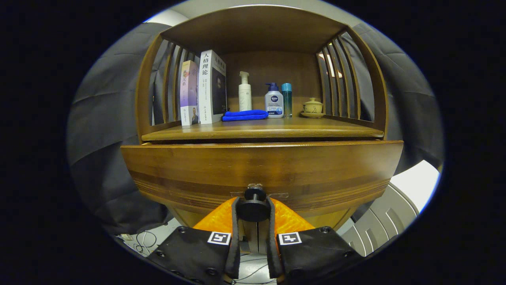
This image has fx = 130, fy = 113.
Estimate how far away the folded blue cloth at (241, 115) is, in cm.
37.9
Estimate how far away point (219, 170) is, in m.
0.147
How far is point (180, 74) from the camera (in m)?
0.314
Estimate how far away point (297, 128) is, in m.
0.192
